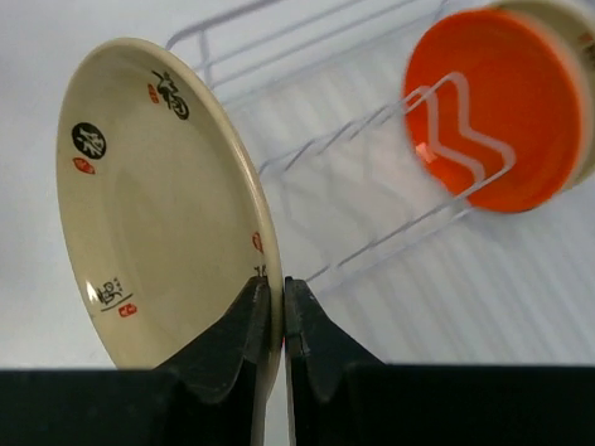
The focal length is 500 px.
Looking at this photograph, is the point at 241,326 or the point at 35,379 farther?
the point at 241,326

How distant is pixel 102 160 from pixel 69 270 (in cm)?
19.7

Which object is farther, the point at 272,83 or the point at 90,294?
the point at 272,83

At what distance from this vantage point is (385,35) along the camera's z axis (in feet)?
1.453

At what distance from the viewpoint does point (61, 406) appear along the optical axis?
0.031m

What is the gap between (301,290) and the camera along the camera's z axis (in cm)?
12.9

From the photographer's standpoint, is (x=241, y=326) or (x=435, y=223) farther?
(x=435, y=223)

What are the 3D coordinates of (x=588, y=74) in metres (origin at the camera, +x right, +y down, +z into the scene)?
(0.189, -0.097, 0.329)

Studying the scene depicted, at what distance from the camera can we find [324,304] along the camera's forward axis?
1.279 feet

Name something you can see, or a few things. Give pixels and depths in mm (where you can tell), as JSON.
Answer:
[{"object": "cream plate", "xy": [148, 203], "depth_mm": 193}, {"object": "orange-red plate", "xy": [491, 107], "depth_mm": 356}, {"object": "wire dish rack", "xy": [337, 165]}]

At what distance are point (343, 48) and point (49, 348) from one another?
0.339m

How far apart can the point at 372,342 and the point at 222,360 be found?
1.057ft

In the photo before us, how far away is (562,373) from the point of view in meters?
0.034

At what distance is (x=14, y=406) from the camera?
3.1 centimetres

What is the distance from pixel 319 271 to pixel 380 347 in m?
0.075

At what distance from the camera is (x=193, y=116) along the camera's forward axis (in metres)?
0.161

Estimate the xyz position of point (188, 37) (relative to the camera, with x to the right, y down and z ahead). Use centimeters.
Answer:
(-9.3, -15.8, 41.6)

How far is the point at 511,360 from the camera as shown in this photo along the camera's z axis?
403 millimetres
